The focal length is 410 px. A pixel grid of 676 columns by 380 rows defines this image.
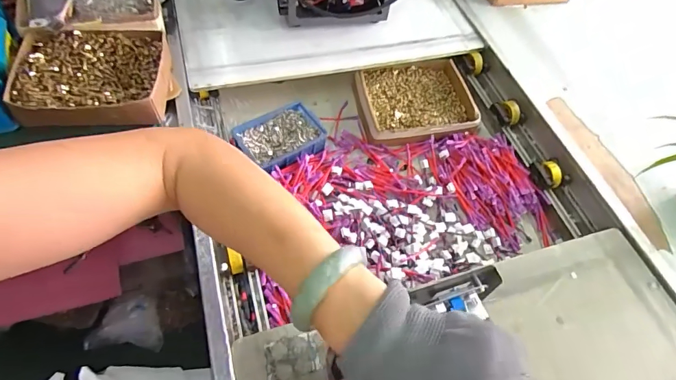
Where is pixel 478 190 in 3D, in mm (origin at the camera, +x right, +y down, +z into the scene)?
(247, 1, 717)

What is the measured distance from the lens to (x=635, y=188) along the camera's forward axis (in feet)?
2.204

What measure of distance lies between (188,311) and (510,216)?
94.5cm

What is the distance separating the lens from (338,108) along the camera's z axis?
87.1 cm

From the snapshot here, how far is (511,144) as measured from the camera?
2.491 ft

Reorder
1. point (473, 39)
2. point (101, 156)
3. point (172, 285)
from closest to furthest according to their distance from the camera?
point (101, 156), point (473, 39), point (172, 285)

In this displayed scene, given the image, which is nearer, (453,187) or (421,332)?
(421,332)

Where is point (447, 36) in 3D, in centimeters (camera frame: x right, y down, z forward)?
(23.5, -32.9, 87.9)

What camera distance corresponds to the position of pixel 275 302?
0.581 metres

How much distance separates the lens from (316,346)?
19.84 inches

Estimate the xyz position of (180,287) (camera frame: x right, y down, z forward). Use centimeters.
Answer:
(-46.7, 29.0, 121.5)

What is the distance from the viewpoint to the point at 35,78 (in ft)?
2.082

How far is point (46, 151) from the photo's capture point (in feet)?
0.891

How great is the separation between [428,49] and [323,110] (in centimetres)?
25.6

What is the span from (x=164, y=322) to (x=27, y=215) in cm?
104.7

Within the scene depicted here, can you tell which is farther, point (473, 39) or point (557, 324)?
point (473, 39)

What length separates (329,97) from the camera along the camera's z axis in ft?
2.837

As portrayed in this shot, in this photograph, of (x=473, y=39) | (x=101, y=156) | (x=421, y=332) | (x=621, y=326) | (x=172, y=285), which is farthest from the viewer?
(x=172, y=285)

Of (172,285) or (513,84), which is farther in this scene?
(172,285)

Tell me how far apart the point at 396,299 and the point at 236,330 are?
0.349 meters

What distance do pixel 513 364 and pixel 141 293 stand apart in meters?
1.203

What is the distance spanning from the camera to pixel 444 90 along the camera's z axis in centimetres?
85.5

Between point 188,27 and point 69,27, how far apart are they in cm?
20.6
